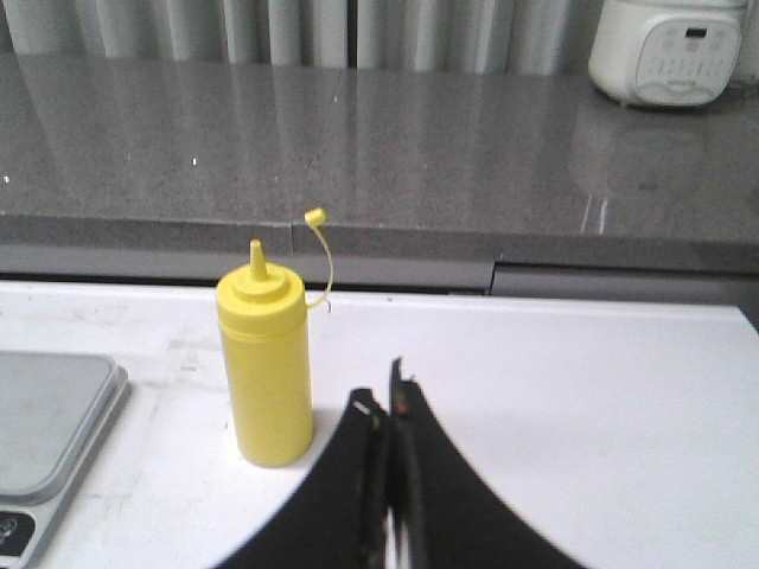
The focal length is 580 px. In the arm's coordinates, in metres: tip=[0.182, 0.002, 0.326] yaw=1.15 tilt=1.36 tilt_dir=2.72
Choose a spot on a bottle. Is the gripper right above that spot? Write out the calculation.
Bottle: at (262, 305)
Going straight down, the gripper lands: below the image
Offset right in the image ≈ -0.080 m
Offset up in the image ≈ 0.232 m
Image right, in the arm's axes = (cos(yaw), sin(yaw)) = (cos(1.15), sin(1.15)) = (0.408, 0.913)
Image up, in the arm's axes = (-sin(yaw), cos(yaw)) = (-0.913, 0.408)
Move = offset right * image right + offset up * image up = -0.080 * (0.408, 0.913) + 0.232 * (-0.913, 0.408) = (-0.244, 0.022) m
Goal = tip + move = (0.182, 0.002) + (-0.244, 0.022) = (-0.062, 0.024) m
Length of the move = sqrt((-0.244)^2 + 0.022^2) = 0.245 m
Lined up (within 0.02 m)? 0.245 >= 0.02, so no
